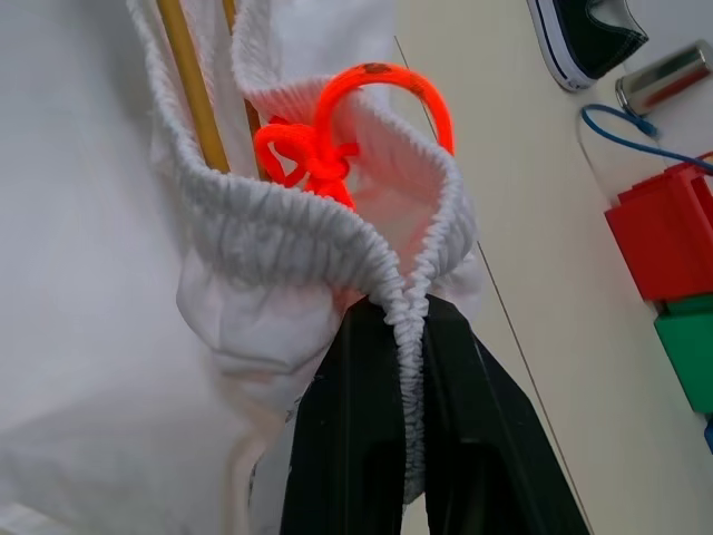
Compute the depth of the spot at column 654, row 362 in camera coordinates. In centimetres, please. ~43.1 centimetres.
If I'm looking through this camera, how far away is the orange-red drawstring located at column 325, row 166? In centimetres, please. ~9.4 centimetres.
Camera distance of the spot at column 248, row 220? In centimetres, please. ~7.8 centimetres.
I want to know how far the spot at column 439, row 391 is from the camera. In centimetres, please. ~6.1 centimetres.
